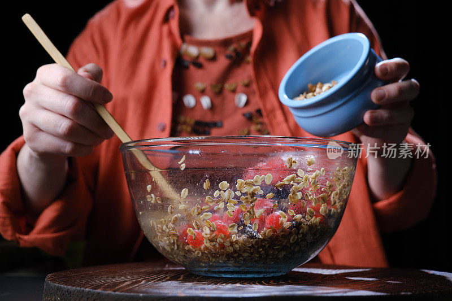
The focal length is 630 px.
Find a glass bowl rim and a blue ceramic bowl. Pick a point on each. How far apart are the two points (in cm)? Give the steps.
Glass bowl rim: at (234, 142), depth ≈ 51.3 cm
Blue ceramic bowl: at (339, 97), depth ≈ 59.3 cm
Difference across the image ≈ 10.9 cm
Depth difference = 59.3 − 51.3 = 8.0 cm
Distance = √(difference across the image² + depth difference²) = √(10.9² + 8.0²) = 13.5 cm
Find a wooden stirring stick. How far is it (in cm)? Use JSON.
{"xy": [98, 107], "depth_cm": 60.1}
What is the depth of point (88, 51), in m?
0.862
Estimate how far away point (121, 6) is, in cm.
88.5
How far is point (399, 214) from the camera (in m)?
0.792
